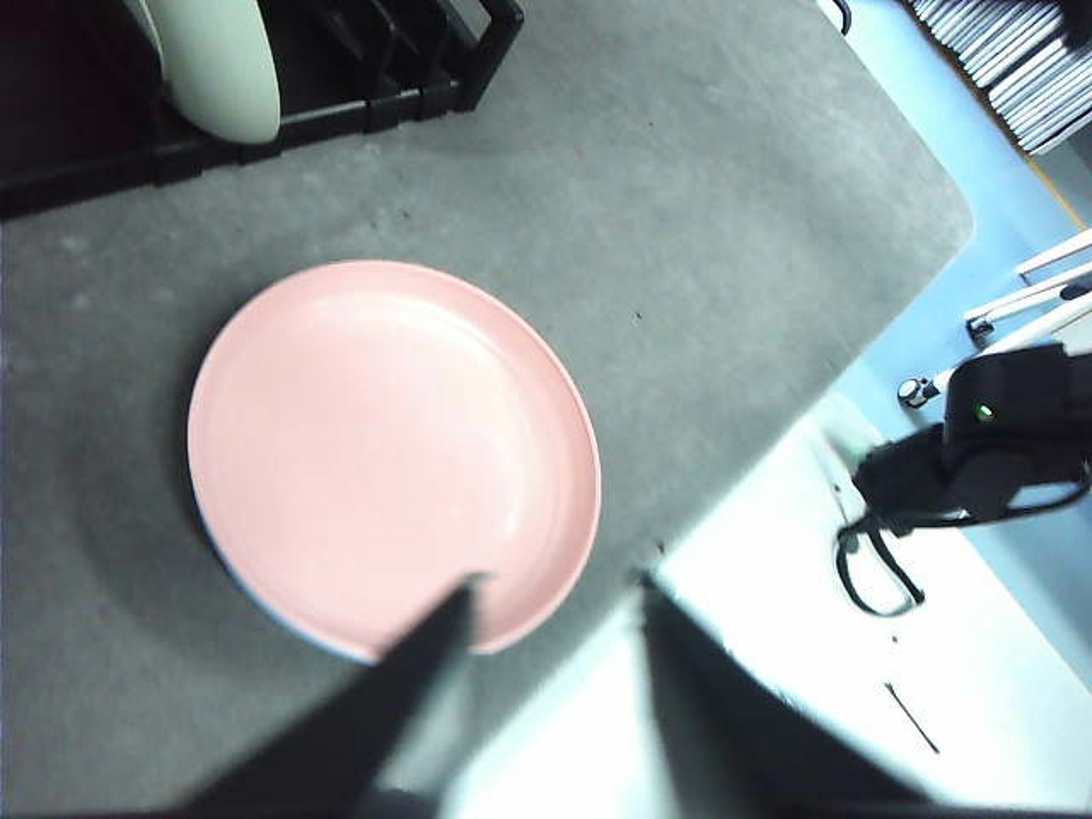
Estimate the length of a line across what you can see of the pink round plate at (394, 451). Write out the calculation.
Physical size ≈ 20.0 cm
Opposite edges: (190, 472), (596, 444)
Apparent size = √((596 - 190)² + (472 - 444)²) = 407 px
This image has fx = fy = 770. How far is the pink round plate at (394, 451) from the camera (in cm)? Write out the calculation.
Distance = focal length × physical size / apparent size = 770 × 20.0 / 407 = 37.8 cm
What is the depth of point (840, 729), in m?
0.464
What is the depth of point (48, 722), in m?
0.285
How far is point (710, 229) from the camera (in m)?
0.607
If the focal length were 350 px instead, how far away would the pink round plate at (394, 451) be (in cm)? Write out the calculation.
Distance = focal length × physical size / apparent size = 350 × 20.0 / 407 = 17.2 cm
